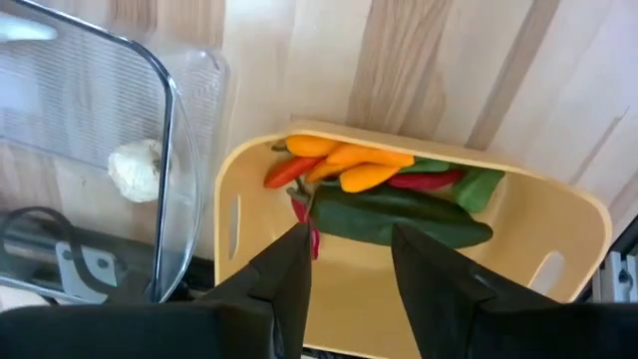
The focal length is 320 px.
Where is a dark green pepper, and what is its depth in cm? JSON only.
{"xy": [399, 213], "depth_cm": 22.2}
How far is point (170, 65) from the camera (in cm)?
21.9
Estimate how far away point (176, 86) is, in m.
0.23
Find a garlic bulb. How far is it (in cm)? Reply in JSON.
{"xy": [135, 170], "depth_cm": 21.2}
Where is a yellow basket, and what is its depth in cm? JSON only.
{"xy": [568, 213], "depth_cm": 17.6}
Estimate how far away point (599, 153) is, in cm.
22.0
